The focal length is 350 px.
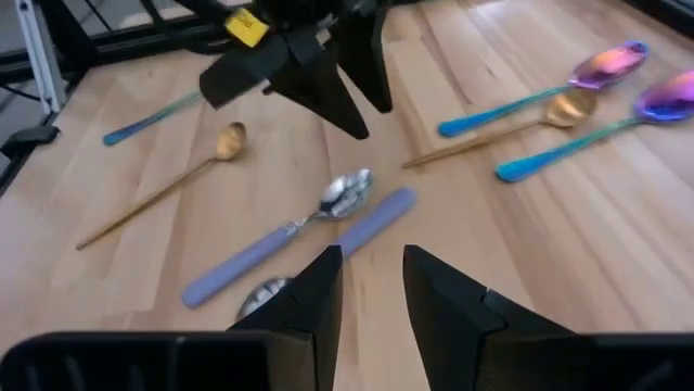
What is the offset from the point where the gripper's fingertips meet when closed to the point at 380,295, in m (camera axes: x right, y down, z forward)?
(0.013, 0.047, 0.124)

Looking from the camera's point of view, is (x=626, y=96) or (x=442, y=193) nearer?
(x=442, y=193)

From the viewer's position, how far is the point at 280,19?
0.21 m

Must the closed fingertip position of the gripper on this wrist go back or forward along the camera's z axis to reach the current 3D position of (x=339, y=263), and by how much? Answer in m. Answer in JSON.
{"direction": "back", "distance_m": 0.018}

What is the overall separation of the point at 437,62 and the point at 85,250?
1.304 ft

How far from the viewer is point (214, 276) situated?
25.3cm

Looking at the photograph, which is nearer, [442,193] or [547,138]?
[442,193]

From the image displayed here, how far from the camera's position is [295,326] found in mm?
59

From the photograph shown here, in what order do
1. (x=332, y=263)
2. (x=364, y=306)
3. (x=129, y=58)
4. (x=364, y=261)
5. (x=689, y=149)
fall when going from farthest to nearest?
(x=129, y=58), (x=689, y=149), (x=364, y=261), (x=364, y=306), (x=332, y=263)

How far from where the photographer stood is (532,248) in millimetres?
240

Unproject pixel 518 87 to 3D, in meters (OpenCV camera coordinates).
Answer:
(0.177, -0.111, 0.354)

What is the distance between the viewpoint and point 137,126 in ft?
1.32

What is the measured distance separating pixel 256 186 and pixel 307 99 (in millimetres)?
106

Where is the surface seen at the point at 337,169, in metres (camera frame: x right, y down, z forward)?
(-0.006, -0.024, 0.313)

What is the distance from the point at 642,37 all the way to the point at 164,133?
1.754ft

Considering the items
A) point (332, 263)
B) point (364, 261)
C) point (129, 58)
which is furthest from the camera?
point (129, 58)

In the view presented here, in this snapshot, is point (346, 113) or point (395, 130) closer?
point (346, 113)

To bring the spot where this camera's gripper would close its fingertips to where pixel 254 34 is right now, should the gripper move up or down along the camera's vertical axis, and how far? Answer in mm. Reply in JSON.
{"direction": "up", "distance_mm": 106}

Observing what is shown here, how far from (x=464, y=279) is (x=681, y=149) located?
1.029 feet

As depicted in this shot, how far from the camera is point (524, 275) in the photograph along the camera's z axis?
228 millimetres

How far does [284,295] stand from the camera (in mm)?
71

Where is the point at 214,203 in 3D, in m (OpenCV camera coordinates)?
(-0.114, 0.006, 0.308)

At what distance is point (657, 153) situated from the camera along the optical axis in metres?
0.28

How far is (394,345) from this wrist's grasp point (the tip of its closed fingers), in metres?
0.13

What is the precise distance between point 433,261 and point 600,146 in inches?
10.98

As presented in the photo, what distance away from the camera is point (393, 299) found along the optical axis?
23.0 centimetres

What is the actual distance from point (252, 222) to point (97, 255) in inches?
5.19
